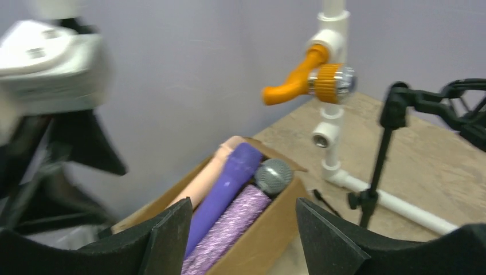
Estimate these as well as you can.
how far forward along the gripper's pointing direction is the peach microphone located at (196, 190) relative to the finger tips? About 159 mm, forward only.
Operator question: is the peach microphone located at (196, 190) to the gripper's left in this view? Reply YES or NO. YES
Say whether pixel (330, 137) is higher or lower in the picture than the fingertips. In the picture, pixel (330, 137) appears higher than the fingertips.
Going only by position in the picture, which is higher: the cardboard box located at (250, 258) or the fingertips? The fingertips are higher in the picture.
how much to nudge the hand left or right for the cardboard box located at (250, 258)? Looks like 7 mm to the right.
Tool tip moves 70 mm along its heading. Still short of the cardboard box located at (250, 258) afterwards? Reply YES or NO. NO
